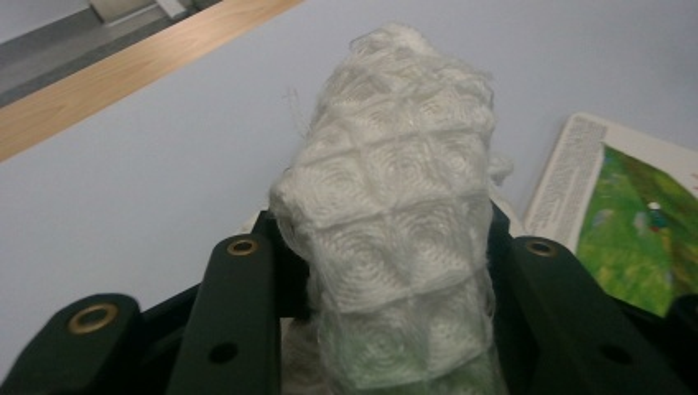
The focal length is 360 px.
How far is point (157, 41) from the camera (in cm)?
37.9
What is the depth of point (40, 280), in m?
0.232
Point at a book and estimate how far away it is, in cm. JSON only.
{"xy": [614, 206], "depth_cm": 22.5}
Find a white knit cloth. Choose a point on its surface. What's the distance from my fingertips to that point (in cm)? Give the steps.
Where the fingertips would meet: at (381, 204), depth ≈ 11.2 cm
White knit cloth: at (379, 201), depth ≈ 7.3 cm
Forward = object depth − fingertip depth = 7.3 − 11.2 = -3.9 cm
Right of the fingertips ≈ -0.4 cm
Down from the fingertips ≈ -0.1 cm
Distance = √(forward² + right² + down²) = √((-3.9)² + (-0.4)² + (-0.1)²) = 3.9 cm
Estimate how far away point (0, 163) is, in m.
0.281
